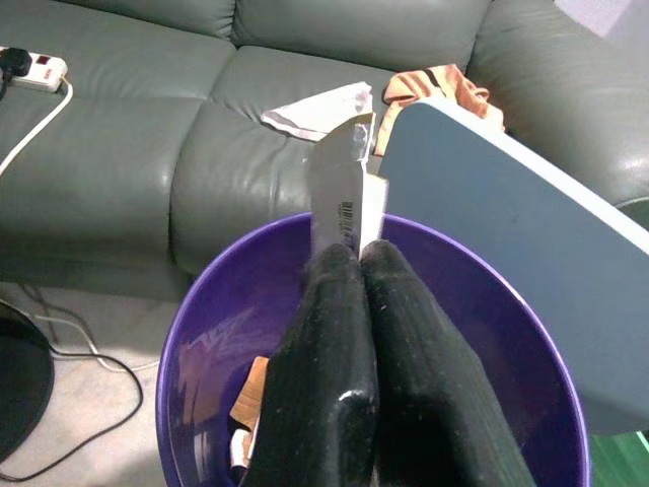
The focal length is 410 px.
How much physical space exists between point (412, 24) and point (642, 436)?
835mm

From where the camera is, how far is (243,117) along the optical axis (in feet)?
2.240

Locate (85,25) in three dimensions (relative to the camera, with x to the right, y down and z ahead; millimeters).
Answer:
(-461, -408, 799)

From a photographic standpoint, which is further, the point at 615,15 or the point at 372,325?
the point at 615,15

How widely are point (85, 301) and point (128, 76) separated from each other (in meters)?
0.479

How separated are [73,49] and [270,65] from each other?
1.145 feet

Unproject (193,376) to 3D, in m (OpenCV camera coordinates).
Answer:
(-0.095, 0.103, 0.300)

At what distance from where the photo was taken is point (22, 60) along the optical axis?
0.639 metres

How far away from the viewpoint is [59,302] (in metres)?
0.862

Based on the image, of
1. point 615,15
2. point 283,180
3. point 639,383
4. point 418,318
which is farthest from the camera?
point 615,15

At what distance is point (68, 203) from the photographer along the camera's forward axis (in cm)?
55.2

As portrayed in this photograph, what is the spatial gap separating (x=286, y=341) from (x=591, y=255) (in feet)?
1.162

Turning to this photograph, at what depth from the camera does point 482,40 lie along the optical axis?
0.911 m

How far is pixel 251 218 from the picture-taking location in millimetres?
577

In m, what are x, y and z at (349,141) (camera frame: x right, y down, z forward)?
(0.007, -0.025, 0.109)

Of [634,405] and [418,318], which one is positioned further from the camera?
[634,405]

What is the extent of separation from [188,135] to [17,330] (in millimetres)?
538

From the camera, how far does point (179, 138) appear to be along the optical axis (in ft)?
2.017

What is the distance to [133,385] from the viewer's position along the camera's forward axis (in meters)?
0.789

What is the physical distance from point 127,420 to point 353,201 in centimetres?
81.9

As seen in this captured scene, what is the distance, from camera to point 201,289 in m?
0.280

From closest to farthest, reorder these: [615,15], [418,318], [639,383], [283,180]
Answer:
1. [418,318]
2. [639,383]
3. [283,180]
4. [615,15]

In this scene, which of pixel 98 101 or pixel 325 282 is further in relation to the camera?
pixel 98 101
